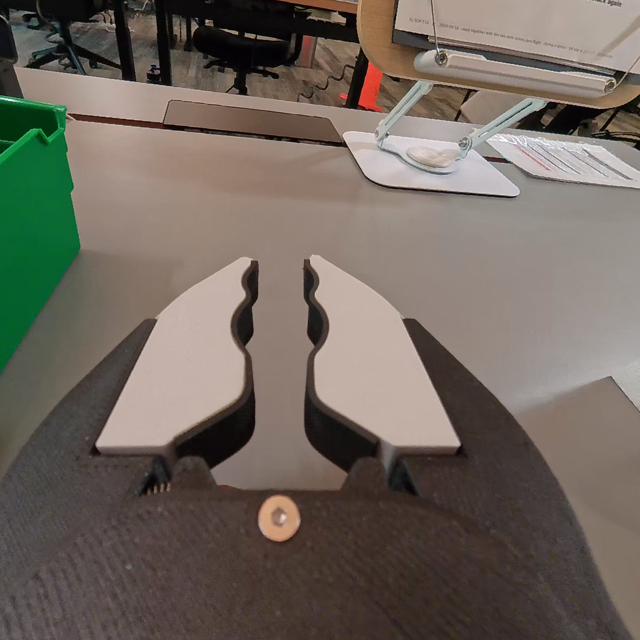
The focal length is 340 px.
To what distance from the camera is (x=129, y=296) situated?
22.8 cm

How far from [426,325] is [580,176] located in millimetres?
507

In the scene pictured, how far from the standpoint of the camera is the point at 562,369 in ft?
0.92

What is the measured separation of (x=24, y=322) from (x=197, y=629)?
217mm

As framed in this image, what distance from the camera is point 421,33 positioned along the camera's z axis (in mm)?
299

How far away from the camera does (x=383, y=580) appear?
0.161ft

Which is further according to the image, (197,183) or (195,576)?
(197,183)

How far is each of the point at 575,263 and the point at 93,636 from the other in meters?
0.47

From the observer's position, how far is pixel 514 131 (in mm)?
690

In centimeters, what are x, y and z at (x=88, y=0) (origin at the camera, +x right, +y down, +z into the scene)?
(-90.2, -125.0, 112.0)

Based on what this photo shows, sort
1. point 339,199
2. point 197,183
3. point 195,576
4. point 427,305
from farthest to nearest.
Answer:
point 339,199 → point 197,183 → point 427,305 → point 195,576

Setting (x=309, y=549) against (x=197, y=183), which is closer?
(x=309, y=549)

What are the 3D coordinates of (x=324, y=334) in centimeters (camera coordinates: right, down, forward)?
(0.1, 0.3, 9.1)

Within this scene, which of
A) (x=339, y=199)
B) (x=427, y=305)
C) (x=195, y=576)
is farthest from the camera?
(x=339, y=199)

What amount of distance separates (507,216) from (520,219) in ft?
0.05

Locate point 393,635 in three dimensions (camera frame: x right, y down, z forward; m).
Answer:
(0.008, 0.036, 0.045)

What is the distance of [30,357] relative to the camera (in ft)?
0.61

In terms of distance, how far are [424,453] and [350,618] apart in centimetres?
2.9

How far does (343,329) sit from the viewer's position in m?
0.09

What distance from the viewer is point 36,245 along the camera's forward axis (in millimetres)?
180

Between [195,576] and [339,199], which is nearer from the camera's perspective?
[195,576]

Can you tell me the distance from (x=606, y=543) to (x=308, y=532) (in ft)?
0.74

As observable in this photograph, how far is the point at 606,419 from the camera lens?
0.854 feet
